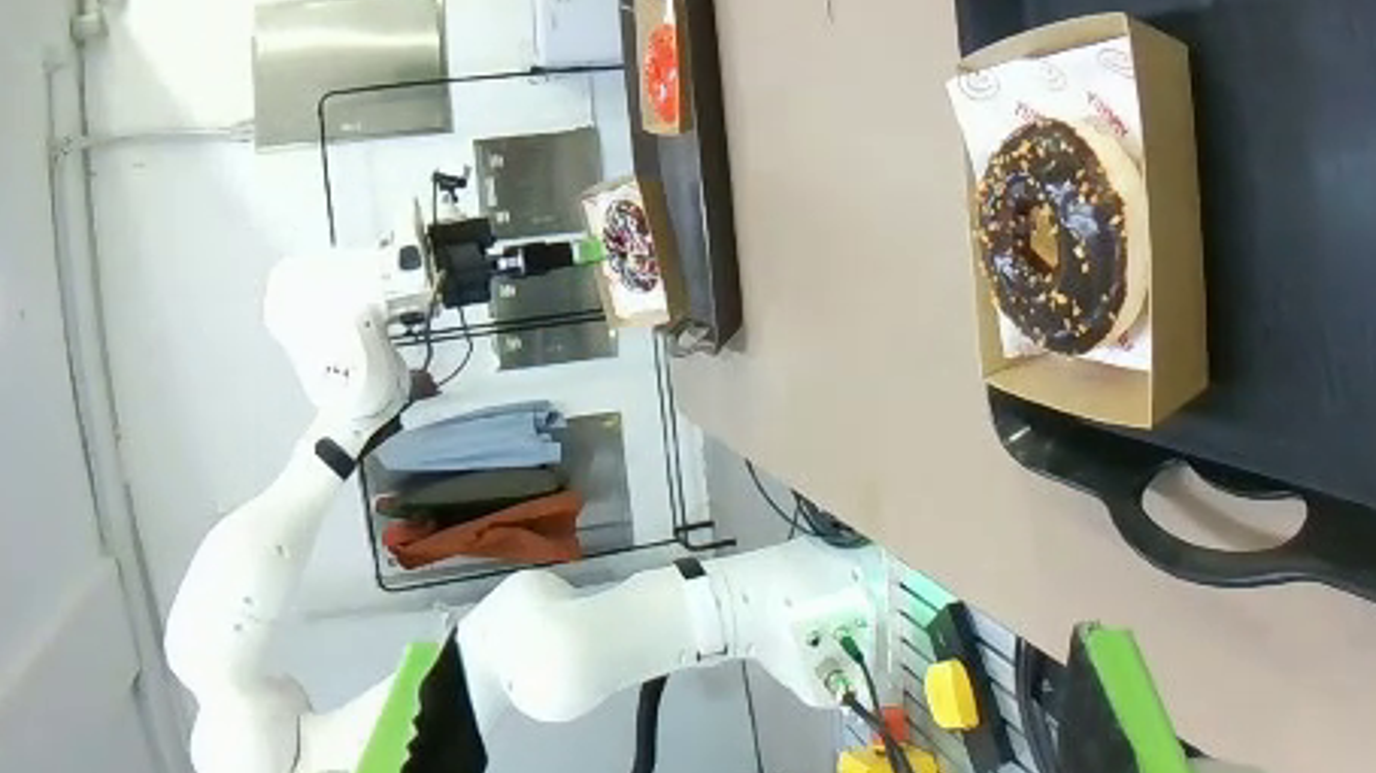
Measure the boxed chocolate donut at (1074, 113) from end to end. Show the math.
Real span: about 14.8 cm
Opposite edges: (1064, 21), (1095, 420)
Span in the image = sqrt((1095 - 1064)^2 + (420 - 21)^2) = 400 px
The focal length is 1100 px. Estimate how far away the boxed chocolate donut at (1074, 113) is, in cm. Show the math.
Depth = focal length * real span / span in the image = 1100 * 14.8 / 400 = 40.7 cm
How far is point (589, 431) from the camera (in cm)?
439.4
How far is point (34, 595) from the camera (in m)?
3.020
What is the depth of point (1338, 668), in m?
0.323
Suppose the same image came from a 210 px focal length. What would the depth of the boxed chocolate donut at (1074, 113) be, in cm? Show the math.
Depth = focal length * real span / span in the image = 210 * 14.8 / 400 = 7.8 cm
